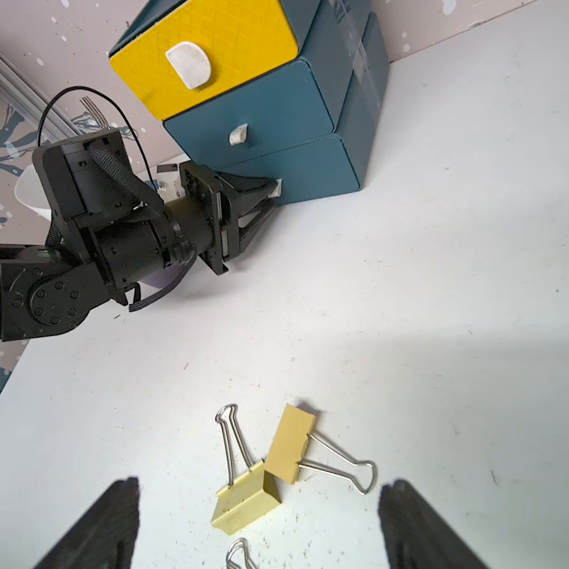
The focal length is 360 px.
Q: In the wrist camera image, what side-to-side and up-down translation aligns the tool tip with the yellow drawer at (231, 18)? Reply in plain English.
A: 2.2 centimetres left and 14.4 centimetres up.
Q: How far should you strafe to line up with the yellow clip at (249, 496)? Reply in plain English.
A: 0.6 centimetres left, more or less.
Q: From the camera, how far is the yellow clip at (249, 496)? Reply in plain English.
A: Maybe 26.7 centimetres.
Q: Distance from the jaw tips to the yellow drawer along the approach axis? Reply in plain English.
A: Estimated 27.7 centimetres.
